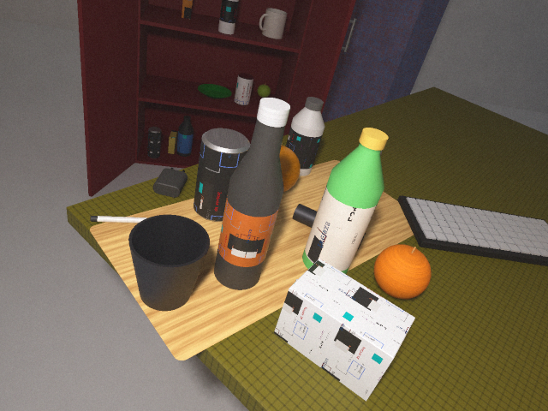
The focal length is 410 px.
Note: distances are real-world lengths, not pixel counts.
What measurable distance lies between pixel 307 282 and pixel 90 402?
30.98 inches

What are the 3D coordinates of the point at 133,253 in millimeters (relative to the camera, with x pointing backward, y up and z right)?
(-409, -48, -140)

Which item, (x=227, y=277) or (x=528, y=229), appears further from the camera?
(x=528, y=229)

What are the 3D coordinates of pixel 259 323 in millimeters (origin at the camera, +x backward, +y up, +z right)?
(-470, -135, -16)

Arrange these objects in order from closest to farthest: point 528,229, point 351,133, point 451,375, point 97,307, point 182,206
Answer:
1. point 451,375
2. point 182,206
3. point 528,229
4. point 351,133
5. point 97,307

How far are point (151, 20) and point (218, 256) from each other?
1275mm

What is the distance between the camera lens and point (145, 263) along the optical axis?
1.314 ft

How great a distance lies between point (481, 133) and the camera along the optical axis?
117.3 centimetres

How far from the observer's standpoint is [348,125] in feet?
3.303

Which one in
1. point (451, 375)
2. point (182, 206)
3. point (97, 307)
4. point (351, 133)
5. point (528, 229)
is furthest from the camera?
point (97, 307)

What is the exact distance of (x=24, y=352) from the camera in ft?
3.314

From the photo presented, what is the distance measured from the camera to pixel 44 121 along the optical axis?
6.219 feet

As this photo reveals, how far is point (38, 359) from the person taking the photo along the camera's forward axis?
1004 millimetres

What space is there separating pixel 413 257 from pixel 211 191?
0.279 metres

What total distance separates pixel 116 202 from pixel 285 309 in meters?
0.305

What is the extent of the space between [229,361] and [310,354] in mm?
86

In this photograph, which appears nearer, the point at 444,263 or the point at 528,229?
the point at 444,263

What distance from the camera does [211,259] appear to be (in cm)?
53.7

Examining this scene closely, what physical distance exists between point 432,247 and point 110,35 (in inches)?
47.10

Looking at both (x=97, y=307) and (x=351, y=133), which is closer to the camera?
(x=351, y=133)

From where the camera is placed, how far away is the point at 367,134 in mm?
459

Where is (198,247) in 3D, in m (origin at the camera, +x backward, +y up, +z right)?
(-0.465, -0.048, -0.086)

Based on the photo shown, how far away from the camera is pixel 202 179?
22.19 inches
